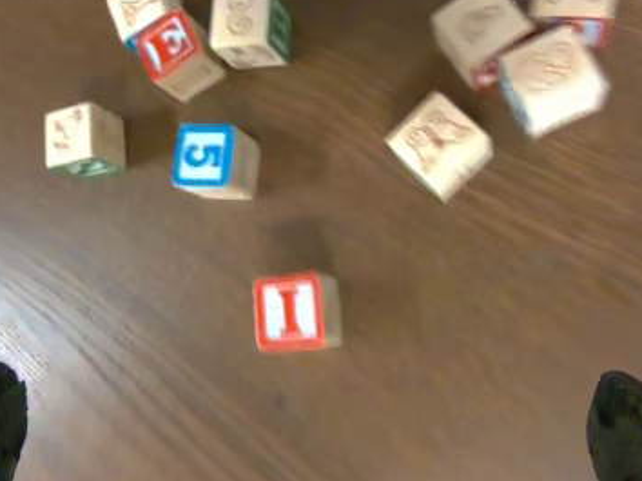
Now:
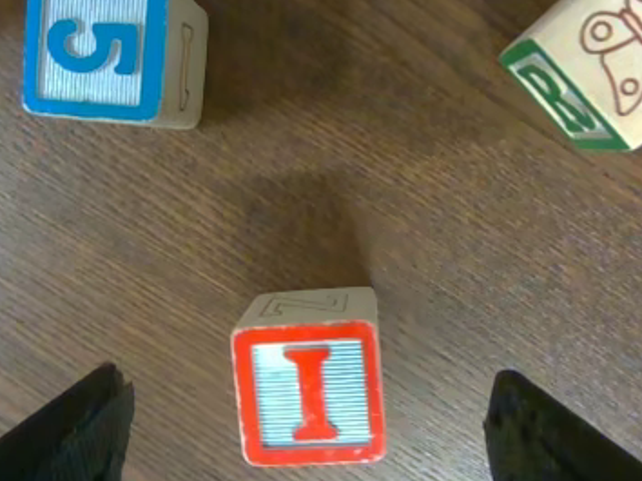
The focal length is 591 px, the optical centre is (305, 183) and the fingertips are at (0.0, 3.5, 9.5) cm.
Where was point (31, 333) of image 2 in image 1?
[167, 308]
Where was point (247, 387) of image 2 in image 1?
[260, 310]
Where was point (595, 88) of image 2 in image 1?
[414, 162]
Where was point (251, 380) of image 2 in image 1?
[262, 306]
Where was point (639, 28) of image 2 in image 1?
[432, 134]
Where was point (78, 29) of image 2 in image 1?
[196, 149]
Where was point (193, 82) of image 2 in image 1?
[250, 174]
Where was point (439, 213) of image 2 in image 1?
[370, 236]
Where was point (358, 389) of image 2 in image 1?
[311, 309]
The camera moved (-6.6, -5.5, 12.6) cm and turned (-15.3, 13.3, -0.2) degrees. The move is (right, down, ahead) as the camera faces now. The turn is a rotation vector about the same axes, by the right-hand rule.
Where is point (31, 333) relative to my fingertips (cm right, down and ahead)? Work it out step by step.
Match in image 1: (167, 308)
Lens distortion: small
Corrected for the turn = (167, 308) rotated by (15.3, -13.3, 0.2) degrees = (15, 151)
Disparity in y = 151 - 333 = -182 px
Pixels from centre = 151 - 183 = -32 px
Depth = (focal length × move down - pixels from centre × move ahead) / disparity = (591 × (-5.5) - (-32) × 12.6) / (-182) = (-3250.5 - (-403.2)) / (-182) = -2847.3 / (-182) = 15.6 cm
Right of the camera = (x - centre x) × depth / focal length = (31 - 305) × 15.6 / 591 = -7.2 cm
Down from the camera = (y - centre y) × depth / focal length = (333 - 183) × 15.6 / 591 = 4.0 cm
Offset = (right, down, depth) - fingertips = (-7.2, 4.0, 15.6) - (0.0, 3.5, 9.5) = (-7.2, 0.5, 6.1) cm
Between the fingers? no
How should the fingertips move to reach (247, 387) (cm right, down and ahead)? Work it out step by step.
Match in image 1: (260, 310)
Lens distortion: small
Corrected for the turn = (260, 310) rotated by (15.3, -13.3, 0.2) degrees = (118, 151)
Disparity in y = 151 - 387 = -236 px
Pixels from centre = 151 - 183 = -32 px
Depth = (focal length × move down - pixels from centre × move ahead) / disparity = (591 × (-5.5) - (-32) × 12.6) / (-236) = (-3250.5 - (-403.2)) / (-236) = -2847.3 / (-236) = 12.1 cm
Right of the camera = (x - centre x) × depth / focal length = (247 - 305) × 12.1 / 591 = -1.2 cm
Down from the camera = (y - centre y) × depth / focal length = (387 - 183) × 12.1 / 591 = 4.2 cm
Offset = (right, down, depth) - fingertips = (-1.2, 4.2, 12.1) - (0.0, 3.5, 9.5) = (-1.2, 0.7, 2.6) cm
Between the fingers? no
